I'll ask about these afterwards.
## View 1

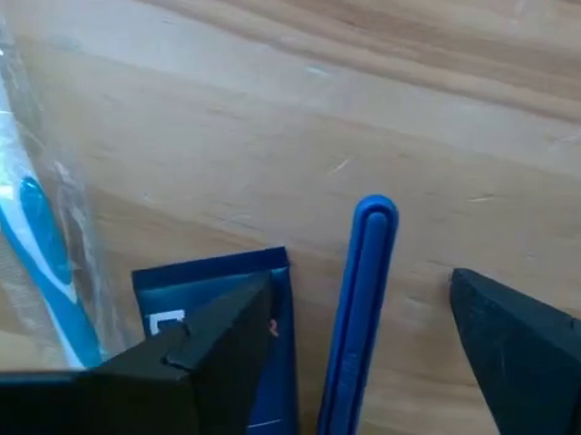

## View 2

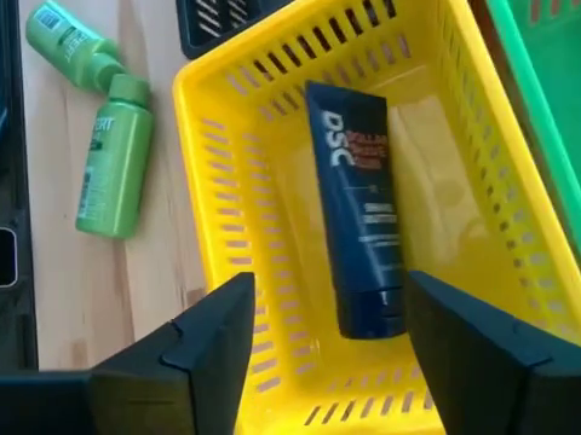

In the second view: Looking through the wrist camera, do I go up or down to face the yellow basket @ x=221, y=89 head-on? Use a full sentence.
To face the yellow basket @ x=221, y=89 head-on, the arm should shift in its camera frame up.
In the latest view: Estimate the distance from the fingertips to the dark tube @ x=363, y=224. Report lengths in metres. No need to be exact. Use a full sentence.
Measured from the fingertips, the dark tube @ x=363, y=224 is 0.05 m away.
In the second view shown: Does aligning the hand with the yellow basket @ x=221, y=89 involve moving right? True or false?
false
